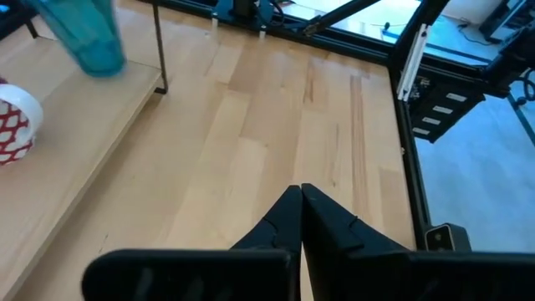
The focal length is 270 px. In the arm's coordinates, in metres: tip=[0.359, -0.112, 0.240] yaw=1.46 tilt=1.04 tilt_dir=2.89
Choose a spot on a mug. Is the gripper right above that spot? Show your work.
Mug: at (21, 109)
Where the gripper would land: below the image
Error right in the image ~ -0.216 m
Error up in the image ~ 0.131 m
Image right, in the arm's axes = (cos(yaw), sin(yaw)) = (cos(1.46), sin(1.46)) = (0.111, 0.994)
Image up, in the arm's axes = (-sin(yaw), cos(yaw)) = (-0.994, 0.111)
Move = error right * image right + error up * image up = -0.216 * (0.111, 0.994) + 0.131 * (-0.994, 0.111) = (-0.154, -0.200) m
New position = tip + move = (0.359, -0.112) + (-0.154, -0.200) = (0.205, -0.312) m
Length of the move = sqrt((-0.154)**2 + (-0.200)**2) = 0.252 m
Lined up (within 0.02 m)? 0.252 >= 0.02, so no
